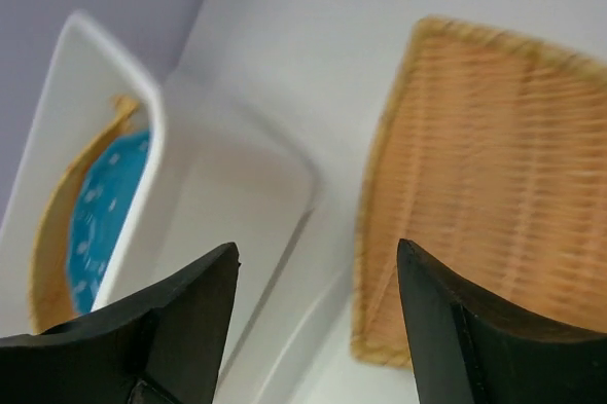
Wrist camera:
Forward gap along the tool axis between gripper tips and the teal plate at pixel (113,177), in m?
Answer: 0.199 m or so.
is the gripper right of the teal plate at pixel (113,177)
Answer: Yes.
